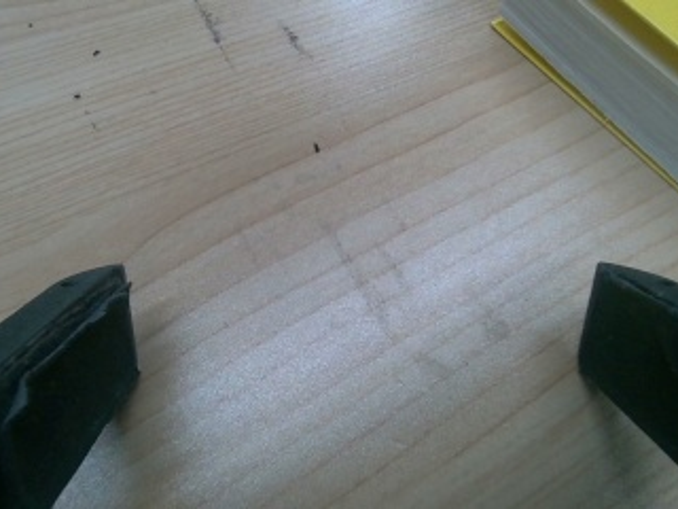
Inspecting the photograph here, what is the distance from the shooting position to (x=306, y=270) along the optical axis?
107 mm

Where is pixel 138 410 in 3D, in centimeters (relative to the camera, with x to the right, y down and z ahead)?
(-4.1, 3.2, 9.2)

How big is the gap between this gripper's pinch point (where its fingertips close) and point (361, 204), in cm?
2.0

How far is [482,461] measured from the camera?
0.092 m

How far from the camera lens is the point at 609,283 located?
0.269 ft

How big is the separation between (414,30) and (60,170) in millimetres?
112

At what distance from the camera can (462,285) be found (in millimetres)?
108

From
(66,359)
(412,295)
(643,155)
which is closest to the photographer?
(66,359)

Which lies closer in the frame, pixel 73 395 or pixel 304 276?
pixel 73 395

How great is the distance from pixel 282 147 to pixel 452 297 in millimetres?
58

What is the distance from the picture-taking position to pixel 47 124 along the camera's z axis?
0.123 meters

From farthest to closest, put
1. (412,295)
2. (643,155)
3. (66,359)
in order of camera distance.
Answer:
(643,155)
(412,295)
(66,359)

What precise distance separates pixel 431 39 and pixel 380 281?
0.274 ft

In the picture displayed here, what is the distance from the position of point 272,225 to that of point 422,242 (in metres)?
0.037

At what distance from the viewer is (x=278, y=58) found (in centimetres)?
13.7

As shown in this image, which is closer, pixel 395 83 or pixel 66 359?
pixel 66 359

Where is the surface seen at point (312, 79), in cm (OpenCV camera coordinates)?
(-0.8, -5.1, 13.4)

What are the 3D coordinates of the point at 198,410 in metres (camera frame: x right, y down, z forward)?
(-0.029, 0.032, 0.093)

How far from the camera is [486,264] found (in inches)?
4.36

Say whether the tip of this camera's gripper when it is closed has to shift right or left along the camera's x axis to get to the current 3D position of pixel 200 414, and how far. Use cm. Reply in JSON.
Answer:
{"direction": "left", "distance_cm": 3.0}

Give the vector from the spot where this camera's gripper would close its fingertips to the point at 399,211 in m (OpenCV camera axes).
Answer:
(0.013, -0.018, 0.002)

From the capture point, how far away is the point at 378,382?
97 mm

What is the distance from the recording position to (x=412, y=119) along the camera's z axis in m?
0.129

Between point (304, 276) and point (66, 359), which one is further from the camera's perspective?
point (304, 276)

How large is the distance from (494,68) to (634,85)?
3.6 centimetres

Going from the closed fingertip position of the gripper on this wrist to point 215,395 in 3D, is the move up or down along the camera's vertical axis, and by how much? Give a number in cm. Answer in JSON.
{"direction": "down", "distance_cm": 2.2}

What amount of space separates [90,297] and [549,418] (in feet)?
0.297
